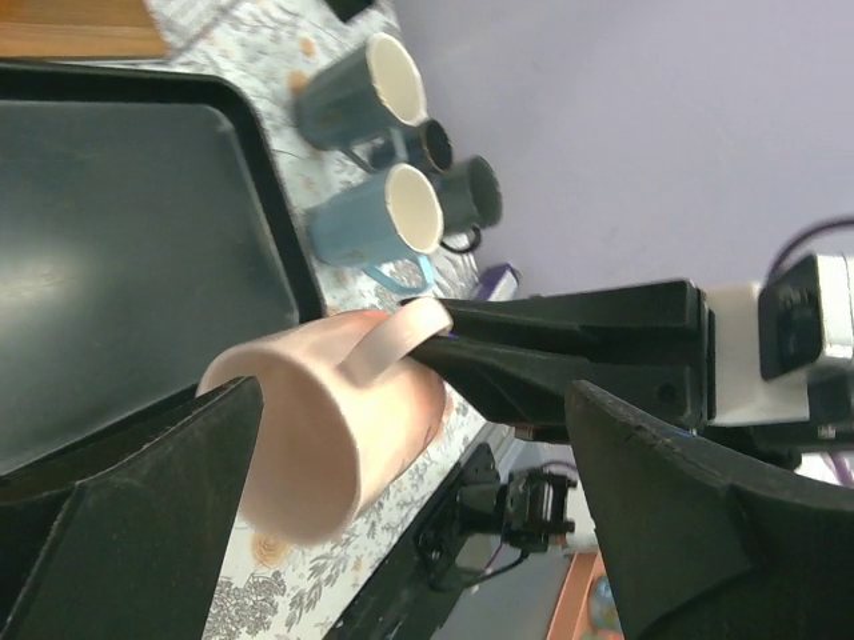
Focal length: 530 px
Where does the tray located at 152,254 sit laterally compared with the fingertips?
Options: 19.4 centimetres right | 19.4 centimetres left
19.4 centimetres left
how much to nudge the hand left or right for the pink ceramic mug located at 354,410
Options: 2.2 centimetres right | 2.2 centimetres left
2.2 centimetres left
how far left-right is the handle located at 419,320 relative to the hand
0.2 centimetres right.
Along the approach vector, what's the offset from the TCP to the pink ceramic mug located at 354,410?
2.0 centimetres.
